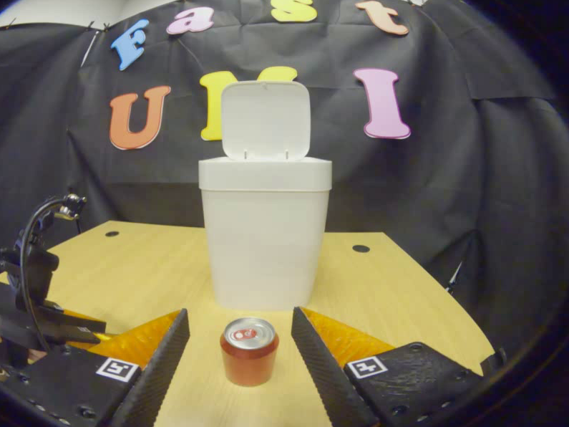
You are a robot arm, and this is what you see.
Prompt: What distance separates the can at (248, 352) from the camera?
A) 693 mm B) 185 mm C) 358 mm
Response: B)

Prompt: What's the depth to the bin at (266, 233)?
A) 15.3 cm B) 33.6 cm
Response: B)

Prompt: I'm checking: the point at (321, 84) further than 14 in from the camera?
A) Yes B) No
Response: A)

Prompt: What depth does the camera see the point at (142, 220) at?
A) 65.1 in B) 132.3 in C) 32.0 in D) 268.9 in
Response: C)

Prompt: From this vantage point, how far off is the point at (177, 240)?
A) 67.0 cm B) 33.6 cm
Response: A)

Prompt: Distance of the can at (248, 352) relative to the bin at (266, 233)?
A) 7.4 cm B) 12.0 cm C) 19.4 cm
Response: C)

